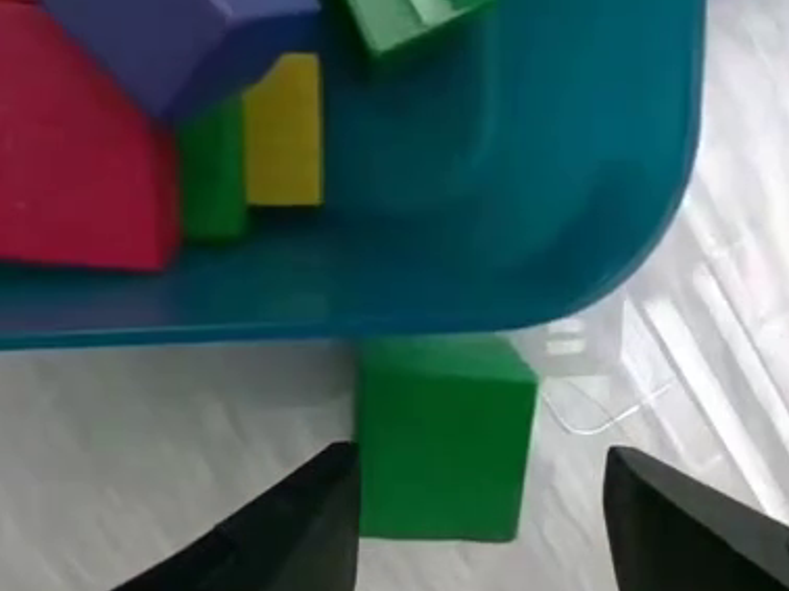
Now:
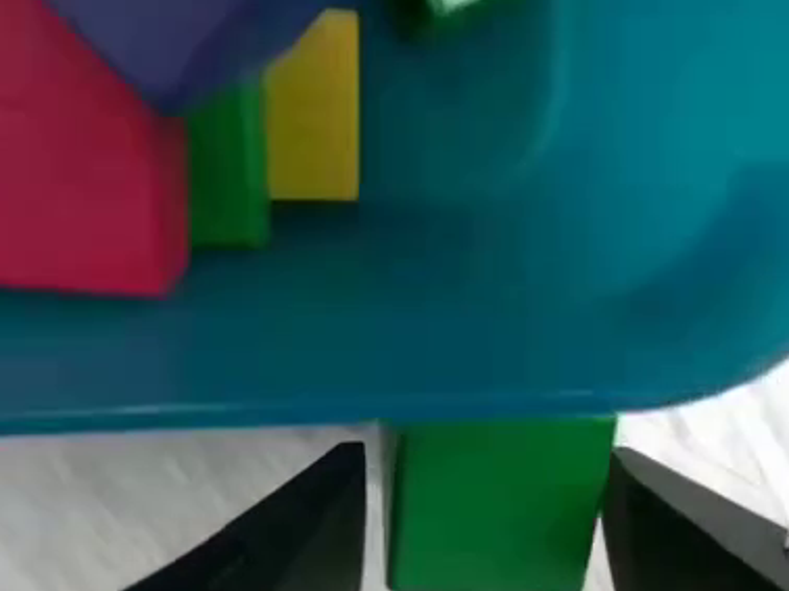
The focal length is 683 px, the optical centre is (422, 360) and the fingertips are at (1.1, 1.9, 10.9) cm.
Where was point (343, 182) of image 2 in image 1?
[309, 190]
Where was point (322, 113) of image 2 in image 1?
[290, 135]
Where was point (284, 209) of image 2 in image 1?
[260, 216]
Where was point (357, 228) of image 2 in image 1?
[320, 226]
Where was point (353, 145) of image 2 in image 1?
[317, 161]
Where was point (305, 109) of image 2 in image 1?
[277, 132]
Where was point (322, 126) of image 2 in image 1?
[291, 145]
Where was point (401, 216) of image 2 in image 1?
[359, 220]
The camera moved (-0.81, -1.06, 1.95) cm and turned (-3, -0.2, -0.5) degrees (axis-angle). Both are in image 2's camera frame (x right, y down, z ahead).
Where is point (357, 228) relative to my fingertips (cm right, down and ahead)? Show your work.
In image 1: (320, 226)
Lens distortion: small
Without the rotation = (320, 226) rotated by (3, 0.2, 0.5) degrees = (323, 188)
Disparity in y = 188 − 228 = -40 px
Pixels from centre = 188 − 360 = -172 px
Depth = (focal length × move down − pixels from centre × move ahead) / disparity = (683 × (-1.06) − (-172) × 1.95) / (-40) = (-723.98 − (-335.4)) / (-40) = -388.58 / (-40) = 9.7 cm
Right of the camera = (x − centre x) × depth / focal length = (357 − 422) × 9.7 / 683 = -0.9 cm
Down from the camera = (y − centre y) × depth / focal length = (228 − 360) × 9.7 / 683 = -1.9 cm
From the fingertips = (right, down, depth) − fingertips = (-0.9, -1.9, 9.7) − (1.1, 1.9, 10.9) = (-2.0, -3.8, -1.2) cm
Is that point where the fingertips would close? no
